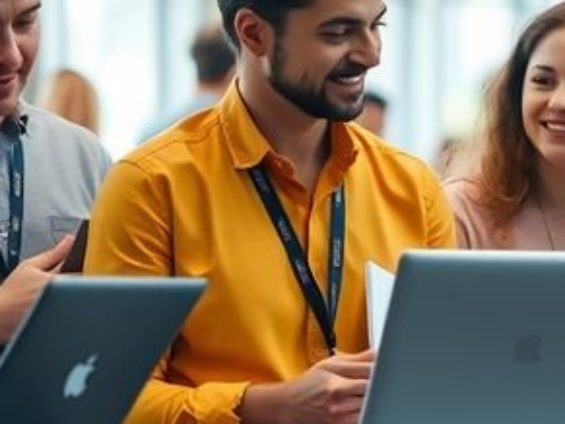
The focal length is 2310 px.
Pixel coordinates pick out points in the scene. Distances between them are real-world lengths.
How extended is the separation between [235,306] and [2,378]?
33.2 inches

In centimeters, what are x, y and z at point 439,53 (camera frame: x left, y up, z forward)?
(-118, 119, 1733)

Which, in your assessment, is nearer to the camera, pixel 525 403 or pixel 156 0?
pixel 525 403

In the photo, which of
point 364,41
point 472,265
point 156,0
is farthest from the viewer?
point 156,0

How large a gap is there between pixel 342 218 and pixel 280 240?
0.11 metres

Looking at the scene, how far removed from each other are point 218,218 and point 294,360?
0.22 m

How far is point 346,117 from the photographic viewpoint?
322 centimetres

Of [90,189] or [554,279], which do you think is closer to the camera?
[554,279]

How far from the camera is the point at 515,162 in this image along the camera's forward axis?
366 cm

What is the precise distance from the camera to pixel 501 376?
104 inches

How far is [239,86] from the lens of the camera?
10.7 ft

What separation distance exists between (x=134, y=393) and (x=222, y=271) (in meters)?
0.56

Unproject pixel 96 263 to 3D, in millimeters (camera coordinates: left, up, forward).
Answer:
(251, -69, 3144)

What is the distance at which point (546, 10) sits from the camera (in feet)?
12.3

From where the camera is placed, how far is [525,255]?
2.57 m

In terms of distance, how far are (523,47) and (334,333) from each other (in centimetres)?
76

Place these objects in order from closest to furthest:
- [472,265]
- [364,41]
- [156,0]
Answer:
[472,265] → [364,41] → [156,0]

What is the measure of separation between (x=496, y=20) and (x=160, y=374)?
1476 centimetres

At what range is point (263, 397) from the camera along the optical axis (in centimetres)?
290

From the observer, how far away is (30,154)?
3600mm

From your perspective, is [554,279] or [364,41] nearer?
[554,279]

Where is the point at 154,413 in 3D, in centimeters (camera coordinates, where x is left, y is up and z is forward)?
(16, -26, 301)

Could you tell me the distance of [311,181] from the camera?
3.28 m
